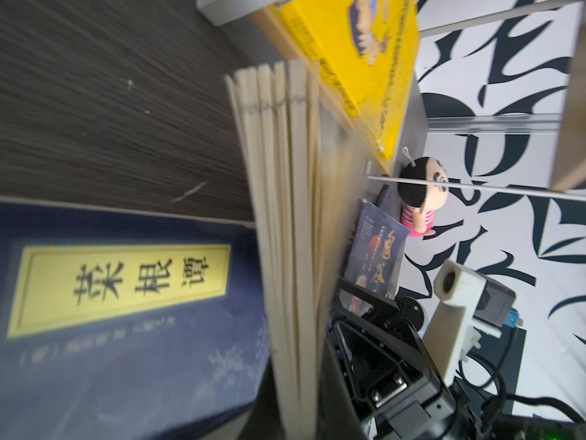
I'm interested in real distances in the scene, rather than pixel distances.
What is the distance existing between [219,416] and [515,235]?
0.762 m

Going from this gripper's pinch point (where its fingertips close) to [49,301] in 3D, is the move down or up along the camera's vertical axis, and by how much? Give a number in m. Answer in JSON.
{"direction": "up", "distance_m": 0.019}

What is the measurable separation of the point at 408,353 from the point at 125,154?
0.213m

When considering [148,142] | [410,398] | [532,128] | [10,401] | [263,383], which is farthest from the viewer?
[532,128]

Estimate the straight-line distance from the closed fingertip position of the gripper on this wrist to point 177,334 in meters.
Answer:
0.076

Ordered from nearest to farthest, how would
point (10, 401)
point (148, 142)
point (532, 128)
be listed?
point (10, 401)
point (148, 142)
point (532, 128)

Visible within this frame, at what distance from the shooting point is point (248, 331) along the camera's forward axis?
178 mm

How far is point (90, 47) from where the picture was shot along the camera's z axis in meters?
0.099

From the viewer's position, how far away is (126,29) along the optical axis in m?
0.107

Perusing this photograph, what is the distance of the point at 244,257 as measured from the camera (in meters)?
0.167

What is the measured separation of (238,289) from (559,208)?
0.789 meters

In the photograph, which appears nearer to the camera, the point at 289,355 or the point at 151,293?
the point at 289,355

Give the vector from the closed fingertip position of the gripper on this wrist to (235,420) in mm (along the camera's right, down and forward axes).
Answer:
(-41, 82, 80)

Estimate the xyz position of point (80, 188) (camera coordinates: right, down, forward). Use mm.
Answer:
(-90, -13, 106)

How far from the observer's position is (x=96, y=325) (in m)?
0.107

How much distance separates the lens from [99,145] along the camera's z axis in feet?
0.355

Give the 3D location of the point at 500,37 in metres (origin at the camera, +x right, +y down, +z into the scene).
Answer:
(0.370, -0.304, 0.417)

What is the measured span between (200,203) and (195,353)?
0.270 feet

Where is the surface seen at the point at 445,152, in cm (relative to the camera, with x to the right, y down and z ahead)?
(45.8, -19.0, 71.9)

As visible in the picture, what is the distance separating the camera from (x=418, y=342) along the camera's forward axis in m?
0.209

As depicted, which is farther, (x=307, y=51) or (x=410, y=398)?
(x=410, y=398)

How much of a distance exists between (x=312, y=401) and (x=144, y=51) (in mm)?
149

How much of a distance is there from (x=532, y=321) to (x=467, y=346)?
57.8 centimetres

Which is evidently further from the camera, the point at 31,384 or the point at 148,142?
the point at 148,142

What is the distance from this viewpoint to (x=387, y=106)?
0.783ft

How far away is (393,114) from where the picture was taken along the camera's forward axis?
0.256 meters

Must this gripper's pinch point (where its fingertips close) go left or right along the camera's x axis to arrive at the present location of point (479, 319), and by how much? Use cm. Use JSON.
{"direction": "right", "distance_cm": 14.6}
